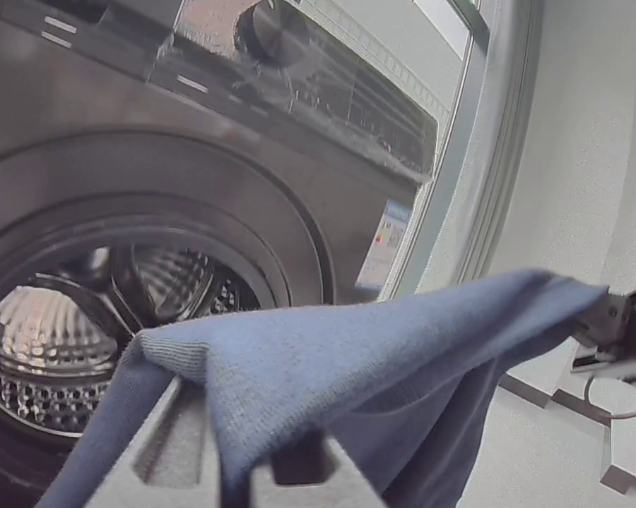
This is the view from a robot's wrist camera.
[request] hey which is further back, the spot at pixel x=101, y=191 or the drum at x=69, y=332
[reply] drum at x=69, y=332
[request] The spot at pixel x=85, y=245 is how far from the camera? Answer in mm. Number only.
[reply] 230
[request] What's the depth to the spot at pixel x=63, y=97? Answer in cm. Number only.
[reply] 17.9
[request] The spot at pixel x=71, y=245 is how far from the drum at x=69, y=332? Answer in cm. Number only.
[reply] 40.5
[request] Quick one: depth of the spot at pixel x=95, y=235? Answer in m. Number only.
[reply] 0.233
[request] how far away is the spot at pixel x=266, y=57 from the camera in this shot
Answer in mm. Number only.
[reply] 257
